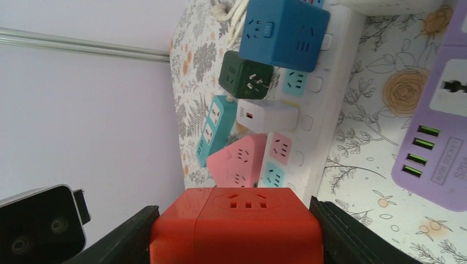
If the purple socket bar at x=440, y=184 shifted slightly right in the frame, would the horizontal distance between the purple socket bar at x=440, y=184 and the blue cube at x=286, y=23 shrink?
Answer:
no
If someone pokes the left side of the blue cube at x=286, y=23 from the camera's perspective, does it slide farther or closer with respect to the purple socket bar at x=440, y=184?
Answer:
closer
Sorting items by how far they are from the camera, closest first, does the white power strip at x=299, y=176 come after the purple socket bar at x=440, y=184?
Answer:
yes
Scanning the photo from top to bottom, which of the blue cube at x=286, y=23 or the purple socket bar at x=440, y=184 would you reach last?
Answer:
the purple socket bar
